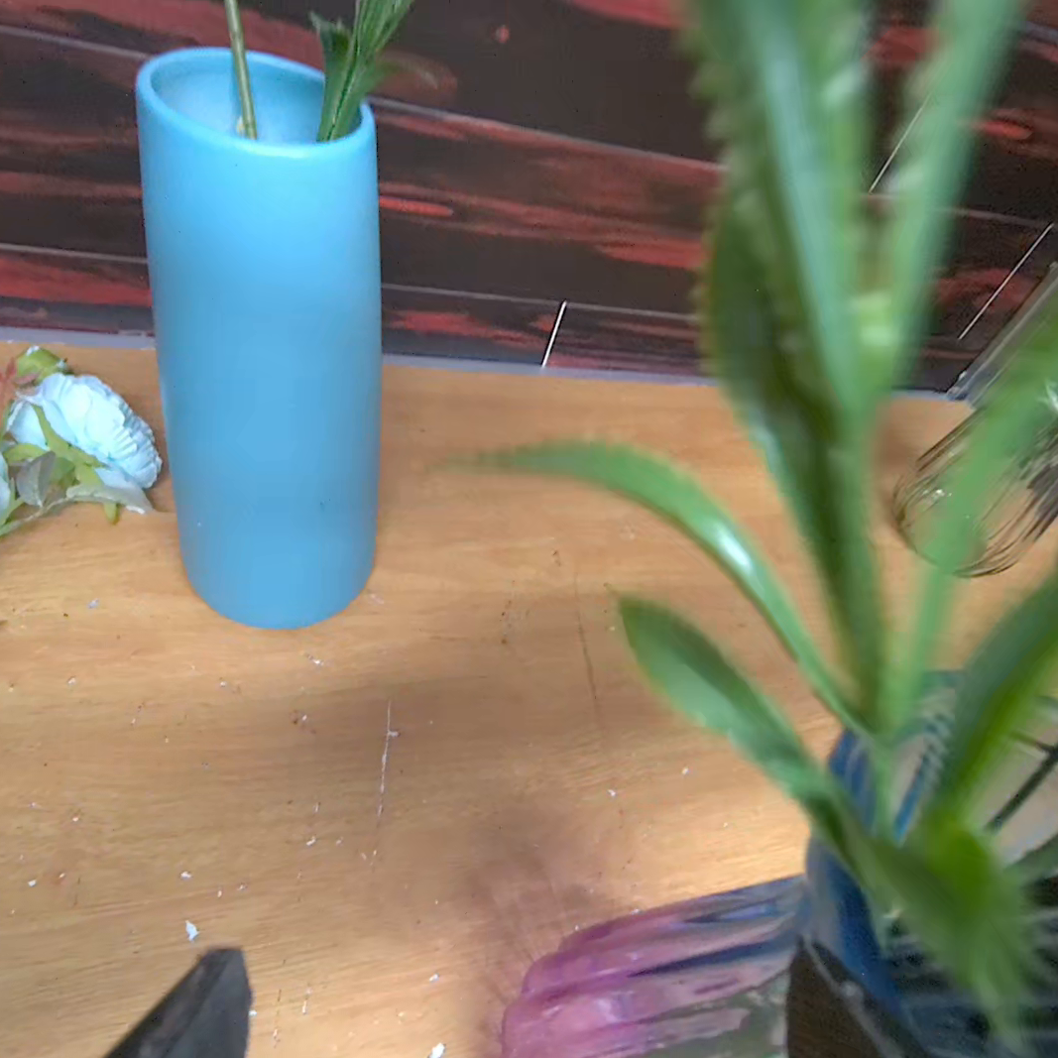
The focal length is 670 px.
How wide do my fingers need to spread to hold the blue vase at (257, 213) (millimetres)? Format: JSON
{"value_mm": 81}

